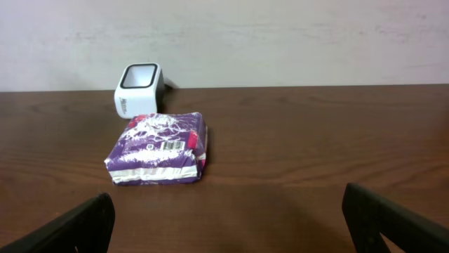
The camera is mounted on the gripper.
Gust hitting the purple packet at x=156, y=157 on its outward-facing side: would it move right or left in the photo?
Right

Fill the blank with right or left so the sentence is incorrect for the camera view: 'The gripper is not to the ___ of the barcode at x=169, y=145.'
Right

